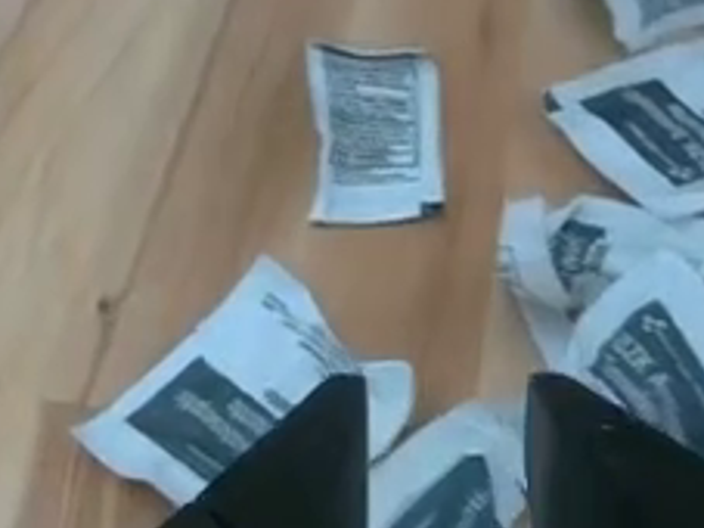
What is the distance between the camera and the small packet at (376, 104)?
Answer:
The camera is separated from the small packet at (376, 104) by 233 mm.
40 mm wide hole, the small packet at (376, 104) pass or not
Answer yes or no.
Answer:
yes
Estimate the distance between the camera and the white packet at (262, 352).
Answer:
The white packet at (262, 352) appears at a camera distance of 196 mm.
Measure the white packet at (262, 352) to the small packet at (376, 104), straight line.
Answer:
Measured in 3D, the distance from the white packet at (262, 352) to the small packet at (376, 104) is 69 mm.
